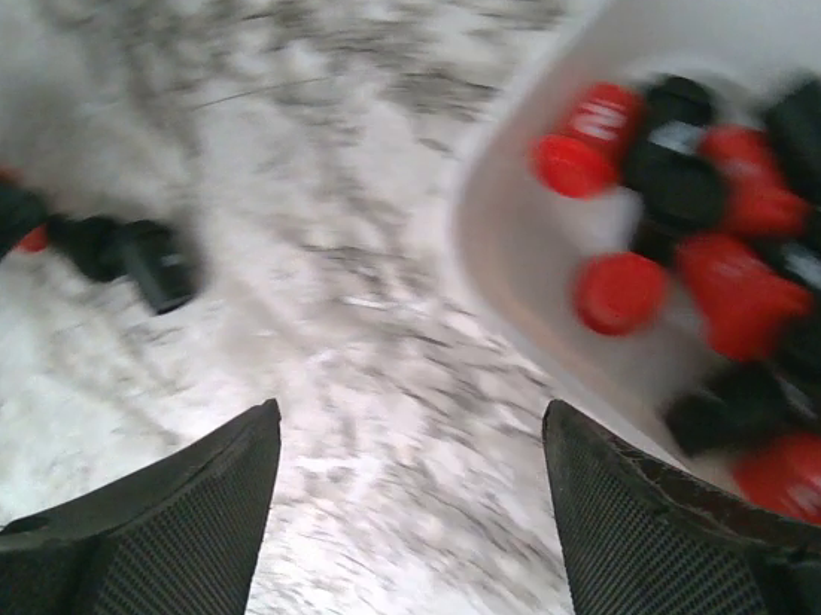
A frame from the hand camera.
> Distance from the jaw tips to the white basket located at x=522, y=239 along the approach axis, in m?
0.131
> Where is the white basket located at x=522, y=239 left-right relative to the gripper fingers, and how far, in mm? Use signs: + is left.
-52
